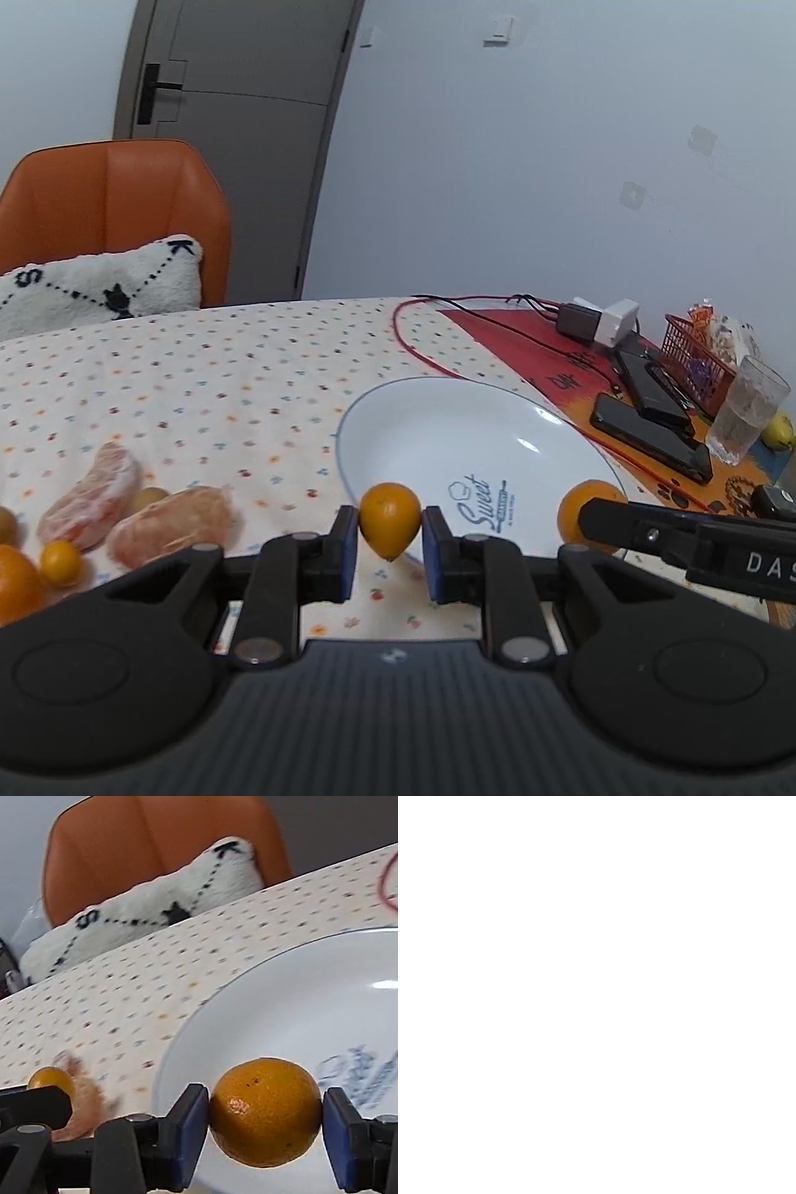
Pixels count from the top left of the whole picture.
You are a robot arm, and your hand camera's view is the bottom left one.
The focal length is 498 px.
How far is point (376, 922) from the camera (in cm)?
41.5
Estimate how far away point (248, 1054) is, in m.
0.312
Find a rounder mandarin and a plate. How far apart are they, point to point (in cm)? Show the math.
Rounder mandarin: at (266, 1111), depth ≈ 12.3 cm
Plate: at (388, 965), depth ≈ 31.5 cm
Gap in the image plane ≈ 8.8 cm
Depth gap = 31.5 - 12.3 = 19.2 cm
Straight-line distance = √(gap in the image plane² + depth gap²) = √(8.8² + 19.2²) = 21.1 cm
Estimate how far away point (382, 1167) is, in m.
0.092
